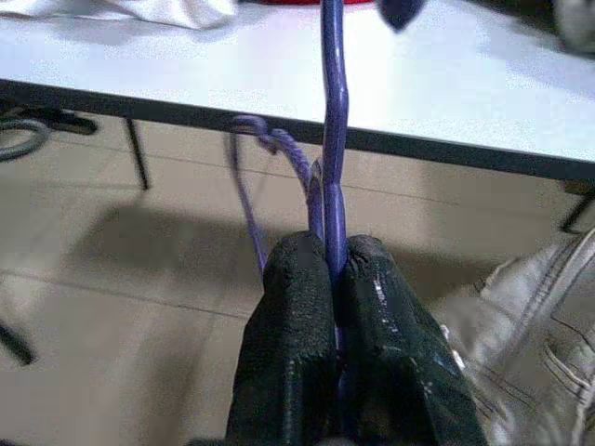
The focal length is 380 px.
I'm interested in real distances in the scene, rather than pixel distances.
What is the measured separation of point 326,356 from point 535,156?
20.7cm

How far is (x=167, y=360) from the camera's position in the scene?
80.9 cm

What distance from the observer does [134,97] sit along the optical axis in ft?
0.739

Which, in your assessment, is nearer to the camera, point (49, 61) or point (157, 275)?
point (49, 61)

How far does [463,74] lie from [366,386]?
0.903ft

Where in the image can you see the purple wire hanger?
[331, 167]

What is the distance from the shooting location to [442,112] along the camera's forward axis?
233 mm

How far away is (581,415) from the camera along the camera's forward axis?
0.751 ft

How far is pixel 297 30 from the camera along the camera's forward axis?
0.310 metres

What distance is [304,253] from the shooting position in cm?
7.9

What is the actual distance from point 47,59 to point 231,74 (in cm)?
12.6

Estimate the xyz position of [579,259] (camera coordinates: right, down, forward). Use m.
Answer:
(0.193, 0.023, 0.257)

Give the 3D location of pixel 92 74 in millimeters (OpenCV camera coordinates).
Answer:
(-133, -98, 241)

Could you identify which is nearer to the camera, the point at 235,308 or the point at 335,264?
the point at 335,264

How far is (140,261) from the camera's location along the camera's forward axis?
0.943 meters

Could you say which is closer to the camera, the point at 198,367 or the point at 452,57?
the point at 452,57

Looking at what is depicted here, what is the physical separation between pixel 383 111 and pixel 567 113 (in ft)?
0.412

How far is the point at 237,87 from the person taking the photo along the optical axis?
239 mm
